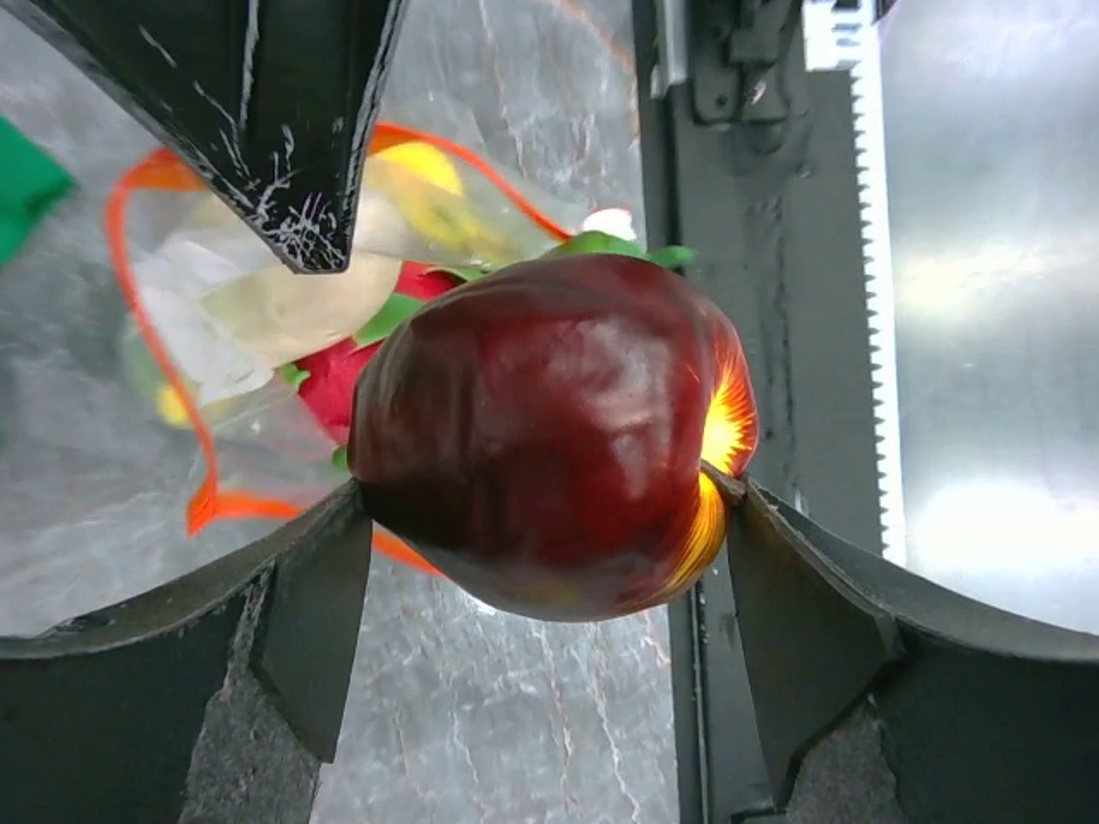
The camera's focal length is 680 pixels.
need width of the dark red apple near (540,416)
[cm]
It's about 8.9 cm across.

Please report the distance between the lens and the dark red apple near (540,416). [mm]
It's roughly 118 mm from the lens.

